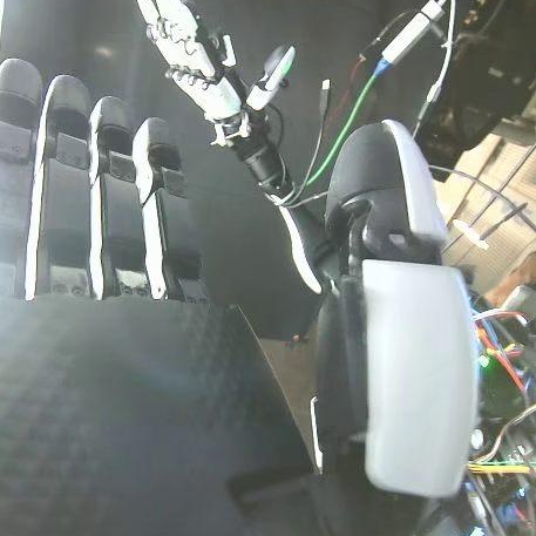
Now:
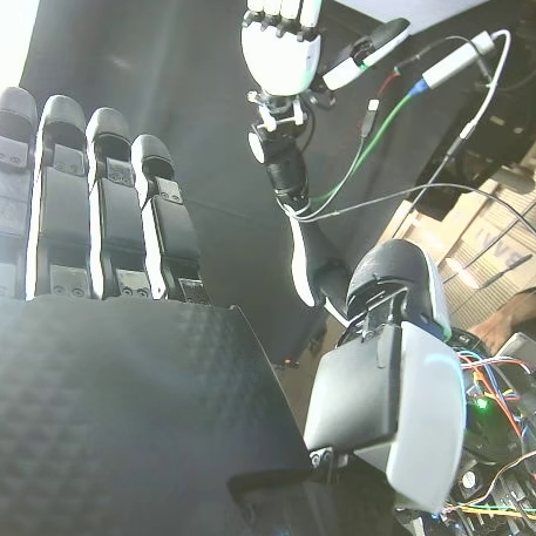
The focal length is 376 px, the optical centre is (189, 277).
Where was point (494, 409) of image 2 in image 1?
[496, 365]
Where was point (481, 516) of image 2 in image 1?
[491, 475]
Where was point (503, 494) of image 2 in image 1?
[510, 449]
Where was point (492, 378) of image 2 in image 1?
[492, 333]
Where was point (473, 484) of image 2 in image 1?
[481, 442]
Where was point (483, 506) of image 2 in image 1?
[491, 462]
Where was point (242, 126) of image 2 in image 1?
hidden
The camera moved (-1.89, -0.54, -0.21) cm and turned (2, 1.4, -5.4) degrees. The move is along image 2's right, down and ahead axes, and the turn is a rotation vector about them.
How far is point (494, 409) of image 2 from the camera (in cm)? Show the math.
Same point in image 1: (496, 365)
Lens distortion: too large to triangulate
Depth by eye ≈ 30.3 cm
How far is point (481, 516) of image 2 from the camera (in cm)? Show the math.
Same point in image 1: (491, 475)
Lens distortion: too large to triangulate
Depth by eye ≈ 29.3 cm
